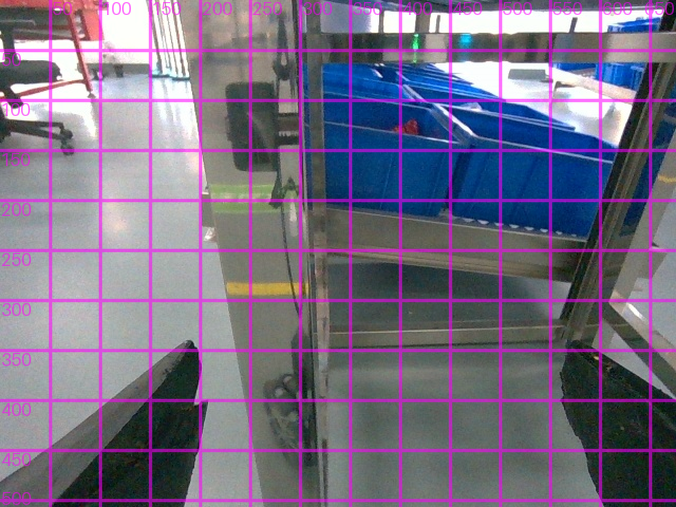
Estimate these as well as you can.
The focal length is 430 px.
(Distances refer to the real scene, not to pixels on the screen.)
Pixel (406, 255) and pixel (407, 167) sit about 18 cm from each other.
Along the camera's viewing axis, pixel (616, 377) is 8 cm out.
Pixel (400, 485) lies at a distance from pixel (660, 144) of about 70 cm.
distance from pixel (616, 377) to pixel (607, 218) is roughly 85 cm
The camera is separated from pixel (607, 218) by 80 cm.
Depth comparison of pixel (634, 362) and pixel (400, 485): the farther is pixel (634, 362).
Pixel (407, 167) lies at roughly 83 cm from the camera.
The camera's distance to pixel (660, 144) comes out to 69 cm.
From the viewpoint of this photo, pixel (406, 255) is 89 cm away.
